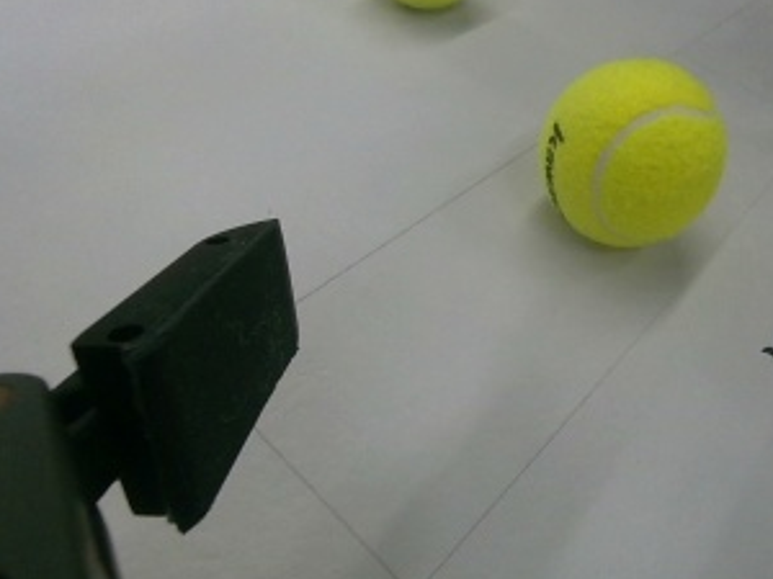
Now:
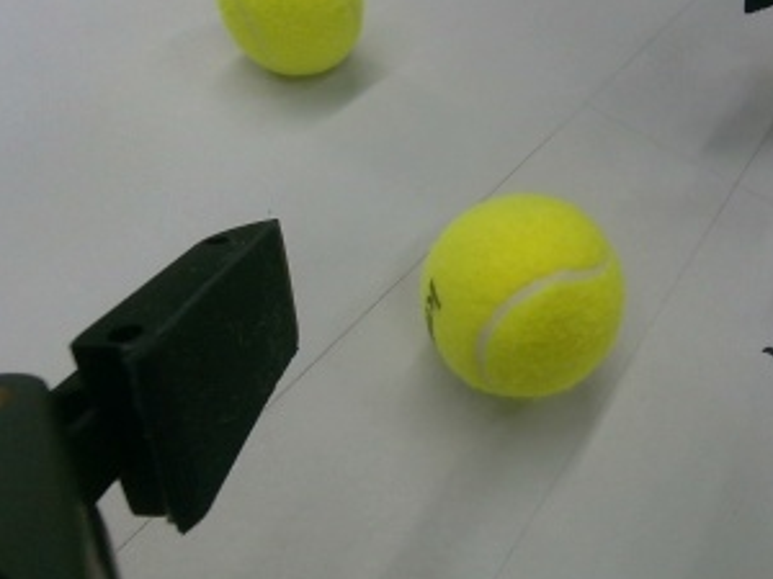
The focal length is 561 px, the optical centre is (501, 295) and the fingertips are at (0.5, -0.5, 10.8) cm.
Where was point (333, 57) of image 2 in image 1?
out of view
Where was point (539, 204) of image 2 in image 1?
[657, 62]
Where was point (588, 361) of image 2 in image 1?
[693, 201]
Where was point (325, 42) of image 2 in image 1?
out of view
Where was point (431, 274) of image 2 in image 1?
[555, 116]
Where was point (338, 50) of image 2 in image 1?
out of view
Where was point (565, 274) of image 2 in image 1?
[680, 109]
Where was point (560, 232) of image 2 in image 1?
[676, 78]
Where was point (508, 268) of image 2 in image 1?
[630, 99]
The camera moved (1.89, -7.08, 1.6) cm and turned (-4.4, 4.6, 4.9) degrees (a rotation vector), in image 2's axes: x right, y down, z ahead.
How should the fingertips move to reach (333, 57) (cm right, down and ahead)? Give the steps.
In image 1: out of view, so can't triangulate
Depth ≈ 27.4 cm
Right of the camera = (x − centre x) × depth / focal length = (333 − 501) × 27.4 / 561 = -8.2 cm
Down from the camera = (y − centre y) × depth / focal length = (57 − 295) × 27.4 / 561 = -11.6 cm
From the fingertips = (right, down, depth) − fingertips = (-8.2, -11.6, 27.4) − (0.5, -0.5, 10.8) = (-8.7, -11.1, 16.6) cm
If I closed now, would that point be between the fingertips? no
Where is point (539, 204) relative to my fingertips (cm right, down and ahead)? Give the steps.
In image 1: (657, 62)
Lens distortion: small
With the camera's turn undone = (657, 62) rotated by (4.4, -4.6, -4.9) degrees = (592, 3)
Parallax in y = 3 − 204 = -201 px
Pixels from centre = 3 − 295 = -292 px
Depth = (focal length × move down − pixels from centre × move ahead) / parallax = (561 × (-7.08) − (-292) × 1.6) / (-201) = (-3971.88 − (-467.2)) / (-201) = -3504.68 / (-201) = 17.4 cm
Right of the camera = (x − centre x) × depth / focal length = (539 − 501) × 17.4 / 561 = 1.2 cm
Down from the camera = (y − centre y) × depth / focal length = (204 − 295) × 17.4 / 561 = -2.8 cm
From the fingertips = (right, down, depth) − fingertips = (1.2, -2.8, 17.4) − (0.5, -0.5, 10.8) = (0.7, -2.3, 6.6) cm
If I closed now, would that point be between the fingertips? no
